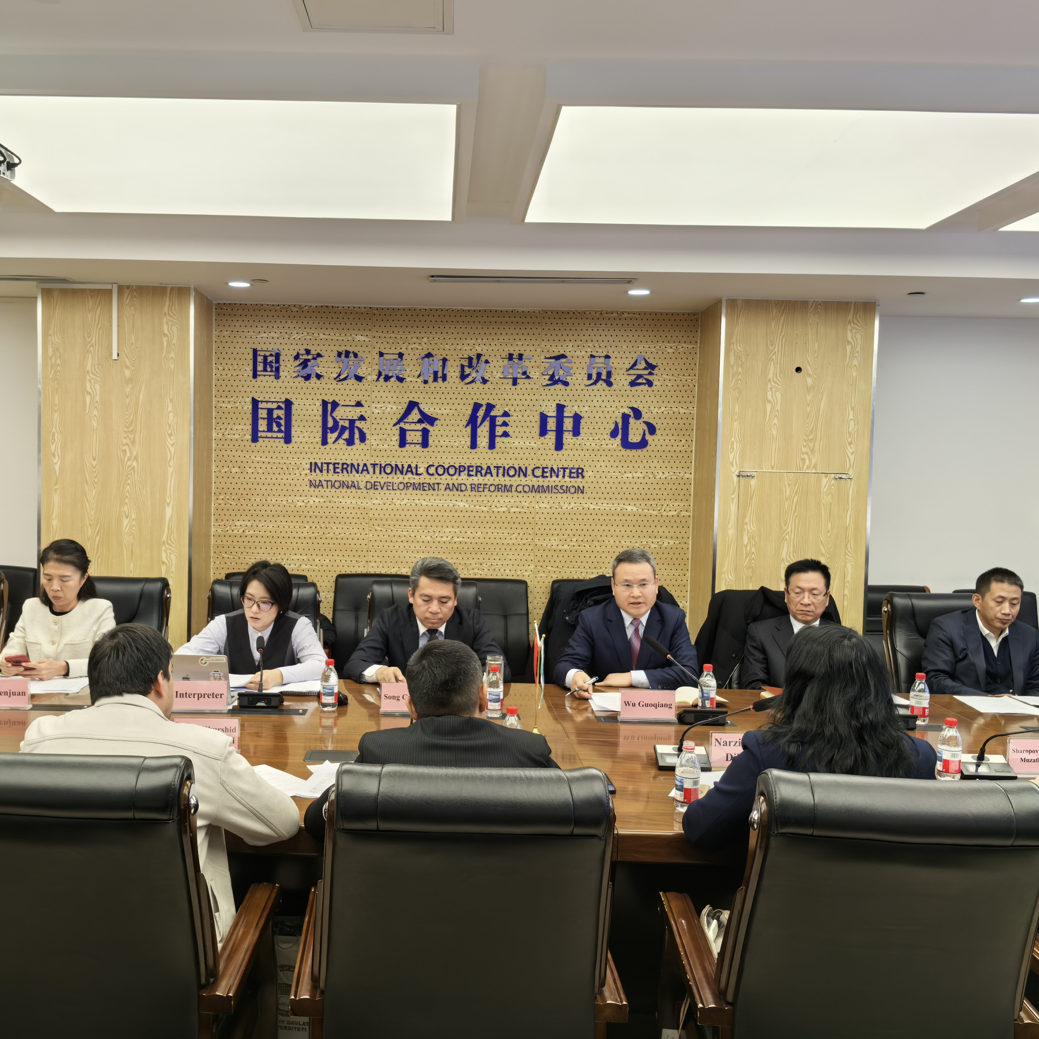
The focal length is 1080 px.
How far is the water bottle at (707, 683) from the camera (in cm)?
384.1
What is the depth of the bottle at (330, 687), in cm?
395.0
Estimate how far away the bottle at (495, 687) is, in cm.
391.6
